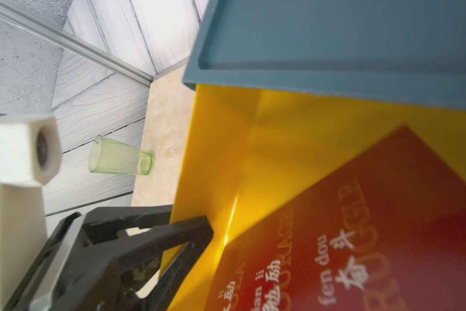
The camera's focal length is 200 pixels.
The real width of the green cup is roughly 6.8 cm.
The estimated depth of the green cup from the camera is 45.5 cm.
